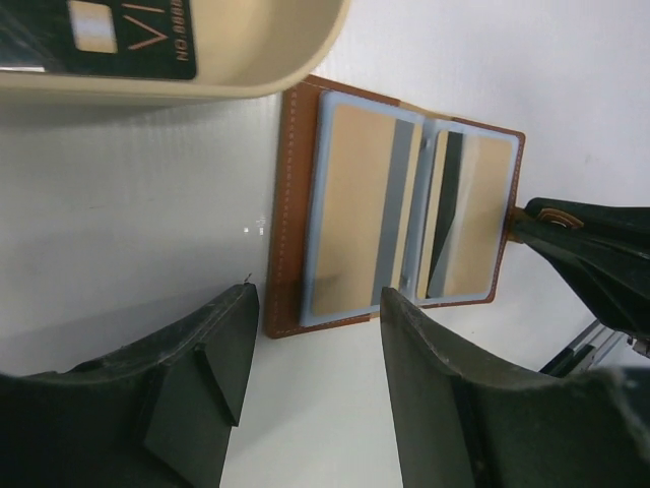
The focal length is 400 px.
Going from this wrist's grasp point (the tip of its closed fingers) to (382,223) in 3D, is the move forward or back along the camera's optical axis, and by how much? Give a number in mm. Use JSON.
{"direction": "forward", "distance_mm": 39}

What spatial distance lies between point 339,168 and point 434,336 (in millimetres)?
92

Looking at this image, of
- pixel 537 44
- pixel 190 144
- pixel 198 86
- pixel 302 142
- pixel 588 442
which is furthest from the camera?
pixel 537 44

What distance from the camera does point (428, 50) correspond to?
0.631ft

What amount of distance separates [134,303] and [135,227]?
0.083ft

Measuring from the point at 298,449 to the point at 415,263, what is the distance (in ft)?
0.36

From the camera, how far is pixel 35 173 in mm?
107

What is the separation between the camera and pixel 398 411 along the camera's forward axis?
0.344ft

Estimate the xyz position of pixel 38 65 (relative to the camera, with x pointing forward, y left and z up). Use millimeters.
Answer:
(94, 68, 43)

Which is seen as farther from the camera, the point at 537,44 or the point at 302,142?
the point at 537,44

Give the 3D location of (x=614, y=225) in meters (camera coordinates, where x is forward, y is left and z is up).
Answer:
(0.188, -0.140, 0.010)

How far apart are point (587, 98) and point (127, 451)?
0.40 m

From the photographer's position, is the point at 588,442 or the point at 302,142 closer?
the point at 588,442

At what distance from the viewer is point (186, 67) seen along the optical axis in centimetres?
11.6

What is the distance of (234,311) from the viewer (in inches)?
4.59

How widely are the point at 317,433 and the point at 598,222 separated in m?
0.18

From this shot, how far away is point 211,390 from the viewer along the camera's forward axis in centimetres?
9.6

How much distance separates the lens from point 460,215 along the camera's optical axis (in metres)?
0.22

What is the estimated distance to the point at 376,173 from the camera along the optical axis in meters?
0.18

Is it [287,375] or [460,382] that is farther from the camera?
[287,375]

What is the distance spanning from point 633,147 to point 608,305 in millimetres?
328

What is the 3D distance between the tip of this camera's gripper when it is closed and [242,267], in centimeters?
2.8

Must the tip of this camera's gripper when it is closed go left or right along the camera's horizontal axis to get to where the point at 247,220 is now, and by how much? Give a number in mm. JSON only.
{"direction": "left", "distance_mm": 25}

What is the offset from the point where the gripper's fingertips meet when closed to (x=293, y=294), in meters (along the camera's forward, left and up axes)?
(0.020, 0.009, -0.004)

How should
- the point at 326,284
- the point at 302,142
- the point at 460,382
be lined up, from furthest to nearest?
the point at 326,284
the point at 302,142
the point at 460,382

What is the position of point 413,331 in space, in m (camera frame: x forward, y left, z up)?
(0.096, -0.022, -0.021)

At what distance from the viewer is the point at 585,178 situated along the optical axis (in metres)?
0.36
